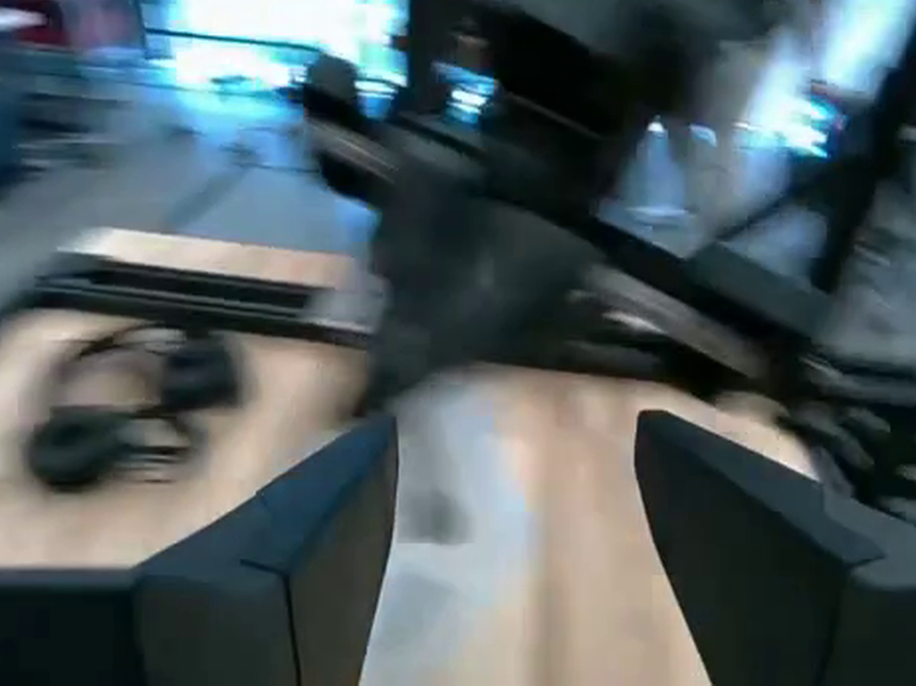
Query: Aligning with the ear cup @ column 76, row 447. Lateral correction? Vertical correction (millimeters)? Roughly is fine.
Result: 286 left / 172 down
Query: Approach-axis distance from fingertips to the ear cup @ column 76, row 447, please. I need it in millimeters. Roughly is fine. Digits only.
Result: 297
